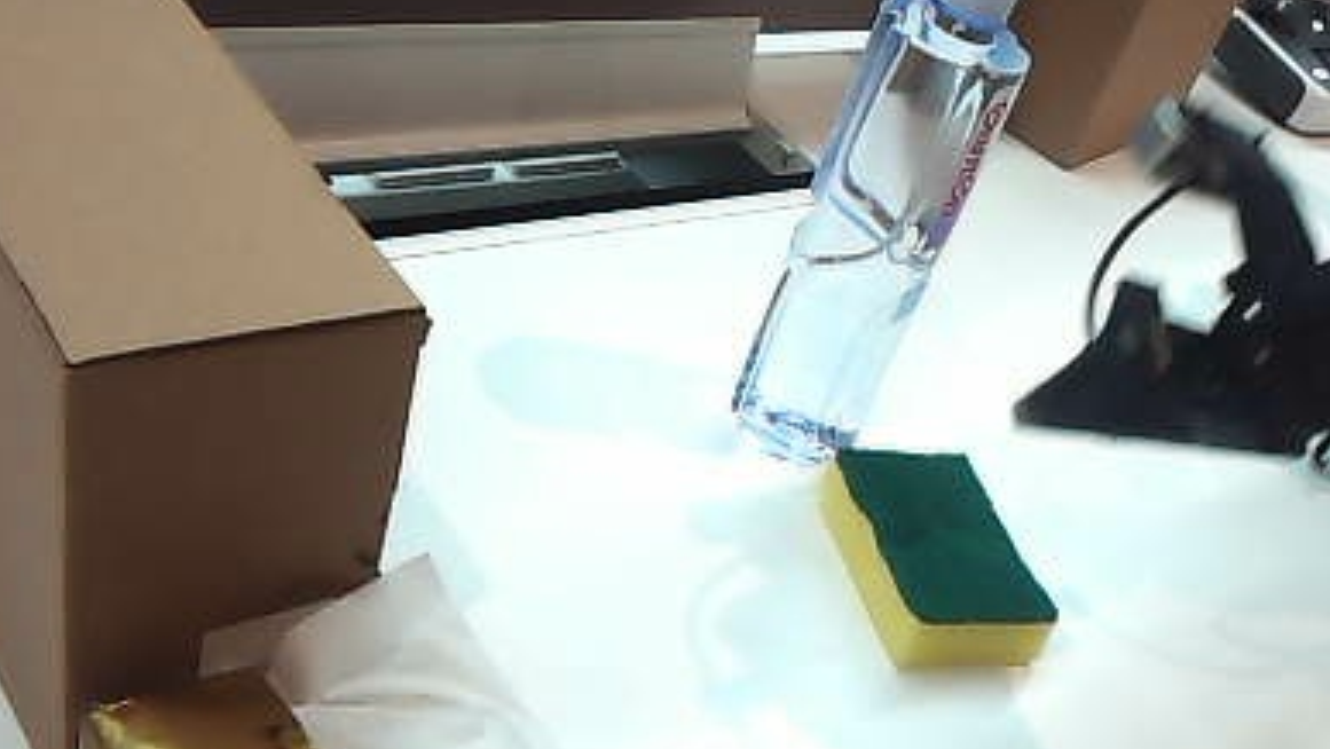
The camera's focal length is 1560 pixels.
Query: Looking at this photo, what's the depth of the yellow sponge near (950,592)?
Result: Approx. 62.9 cm
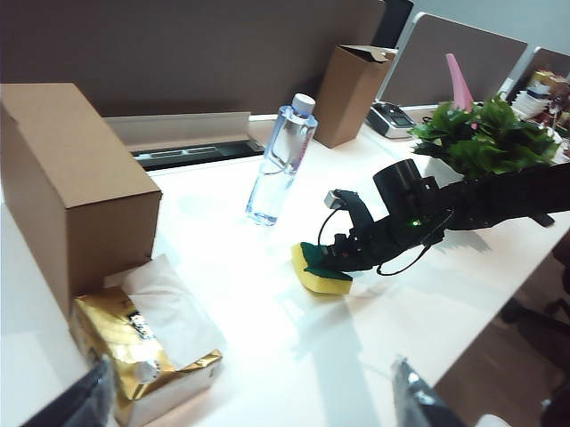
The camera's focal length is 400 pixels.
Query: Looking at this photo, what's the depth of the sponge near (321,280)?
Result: Approx. 60.8 cm
